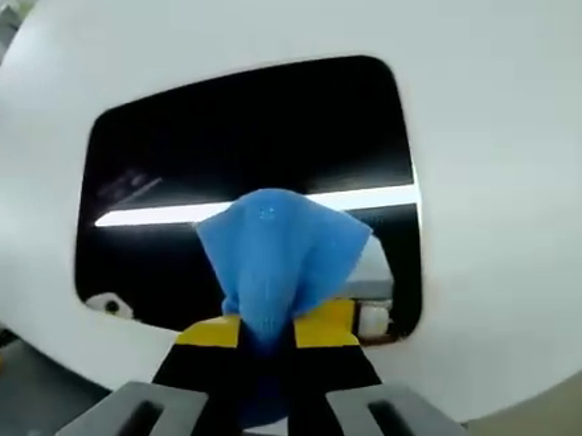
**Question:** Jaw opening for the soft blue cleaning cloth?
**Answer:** 5.5 centimetres

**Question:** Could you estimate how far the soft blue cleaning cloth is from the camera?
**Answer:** 10.1 centimetres

